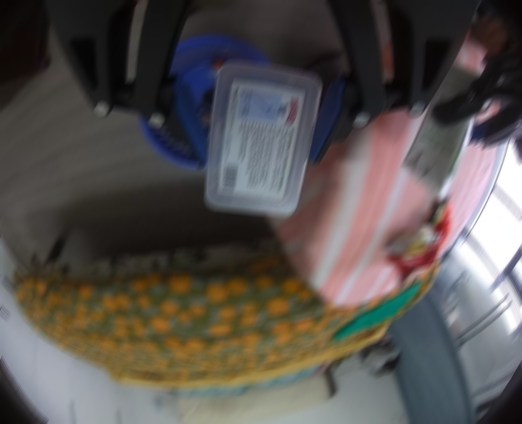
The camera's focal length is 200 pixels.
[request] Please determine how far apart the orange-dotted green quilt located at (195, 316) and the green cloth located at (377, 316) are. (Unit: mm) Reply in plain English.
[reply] Just about 681 mm.
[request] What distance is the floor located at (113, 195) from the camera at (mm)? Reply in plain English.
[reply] Maybe 591 mm.
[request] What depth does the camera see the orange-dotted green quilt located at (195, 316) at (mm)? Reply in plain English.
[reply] I'd say 403 mm.
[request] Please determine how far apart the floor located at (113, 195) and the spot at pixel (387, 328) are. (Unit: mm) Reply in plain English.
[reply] 2427 mm or so.
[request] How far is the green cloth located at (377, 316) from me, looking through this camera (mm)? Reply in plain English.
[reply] The depth is 618 mm.
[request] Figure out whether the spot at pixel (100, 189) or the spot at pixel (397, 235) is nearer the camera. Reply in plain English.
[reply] The spot at pixel (397, 235), it seems.
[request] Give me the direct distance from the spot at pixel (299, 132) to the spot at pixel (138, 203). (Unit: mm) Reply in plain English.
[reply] It's about 710 mm.
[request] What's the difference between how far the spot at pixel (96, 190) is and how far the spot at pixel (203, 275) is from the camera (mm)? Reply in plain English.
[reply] The spot at pixel (96, 190) is farther by 128 mm.
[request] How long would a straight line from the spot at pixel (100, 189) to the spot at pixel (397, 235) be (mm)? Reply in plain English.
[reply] Somewhere around 878 mm.
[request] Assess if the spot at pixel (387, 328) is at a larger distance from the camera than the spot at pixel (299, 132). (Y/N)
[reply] Y
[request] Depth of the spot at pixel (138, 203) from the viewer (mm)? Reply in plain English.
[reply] Roughly 637 mm.
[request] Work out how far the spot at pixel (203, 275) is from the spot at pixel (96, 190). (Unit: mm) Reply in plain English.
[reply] I'd say 543 mm.
